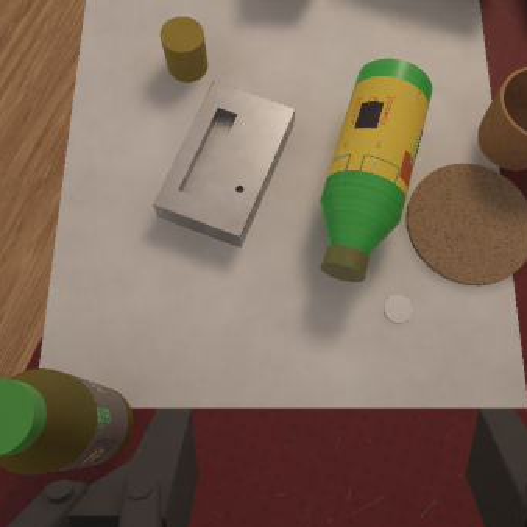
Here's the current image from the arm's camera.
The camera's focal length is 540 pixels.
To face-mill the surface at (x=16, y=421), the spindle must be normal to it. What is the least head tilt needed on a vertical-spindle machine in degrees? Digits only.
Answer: 0
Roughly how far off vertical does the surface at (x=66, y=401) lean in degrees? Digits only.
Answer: 22
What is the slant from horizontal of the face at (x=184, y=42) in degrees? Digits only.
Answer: 1
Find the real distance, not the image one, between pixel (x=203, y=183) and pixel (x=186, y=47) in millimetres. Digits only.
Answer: 98
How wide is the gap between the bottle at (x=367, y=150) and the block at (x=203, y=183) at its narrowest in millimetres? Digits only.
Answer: 36
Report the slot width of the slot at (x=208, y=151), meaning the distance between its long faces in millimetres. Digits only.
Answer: 15
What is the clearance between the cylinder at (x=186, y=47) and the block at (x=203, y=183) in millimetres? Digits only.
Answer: 21
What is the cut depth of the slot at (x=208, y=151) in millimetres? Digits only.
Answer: 10
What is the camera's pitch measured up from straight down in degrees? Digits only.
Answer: 18
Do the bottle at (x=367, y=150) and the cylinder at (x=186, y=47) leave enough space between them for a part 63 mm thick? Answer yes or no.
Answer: yes
